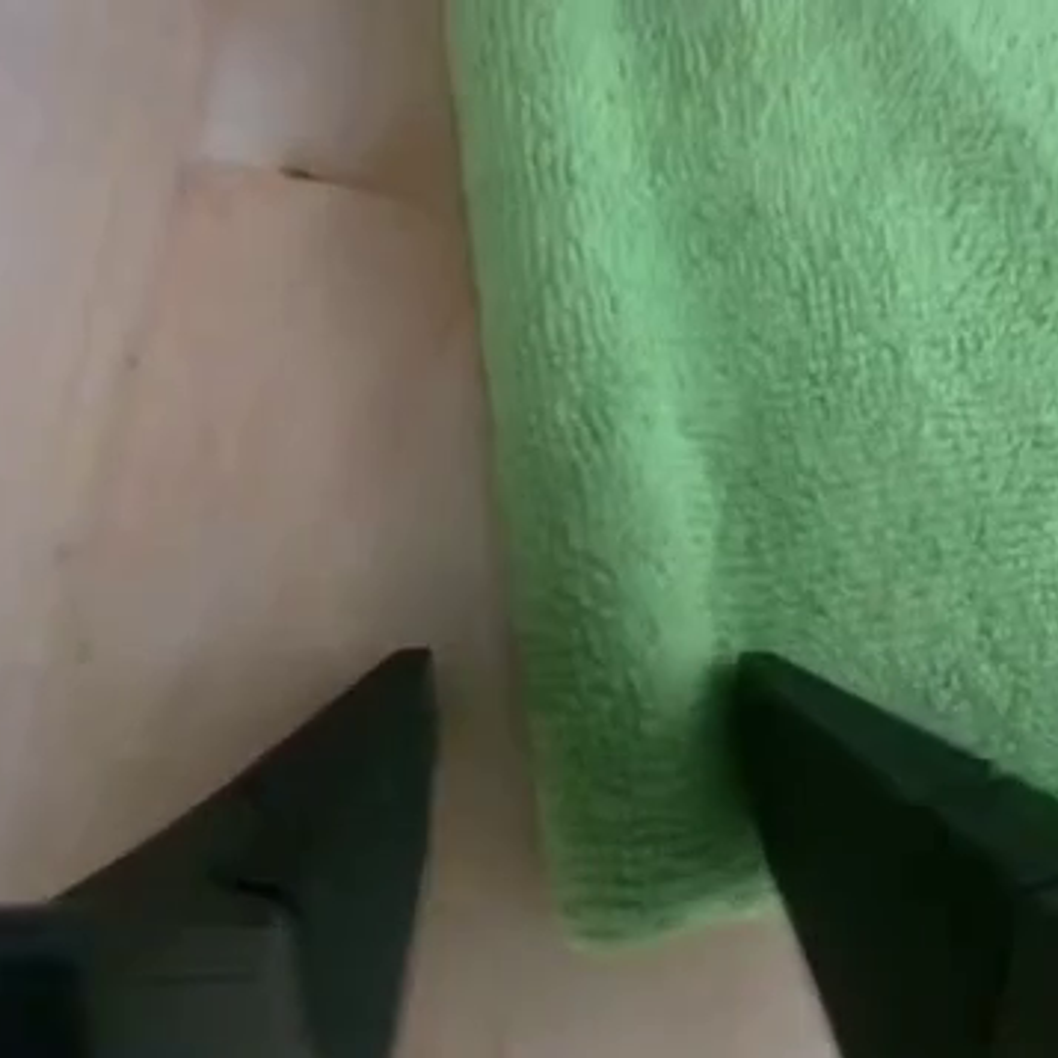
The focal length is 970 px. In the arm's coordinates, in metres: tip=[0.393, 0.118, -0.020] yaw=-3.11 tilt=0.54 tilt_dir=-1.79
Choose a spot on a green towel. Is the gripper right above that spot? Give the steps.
Green towel: pixel (973, 280)
Where the gripper would land: (610, 695)
Gap right in the picture: about 0.047 m
Gap up in the picture: about 0.052 m
Picture right, in the arm's axes = (cos(yaw), sin(yaw)) = (cos(-3.11), sin(-3.11)) = (-1.000, -0.032)
Picture up, in the arm's axes = (-sin(yaw), cos(yaw)) = (0.032, -1.000)
Move = gap right * picture right + gap up * picture up = 0.047 * (-1.000, -0.032) + 0.052 * (0.032, -1.000) = (-0.045, -0.054) m
Target = tip + move = (0.393, 0.118) + (-0.045, -0.054) = (0.348, 0.064) m
Distance to move = sqrt((-0.045)^2 + (-0.054)^2) = 0.070 m
Lined up (within 0.02 m)? 0.070 >= 0.02, so no
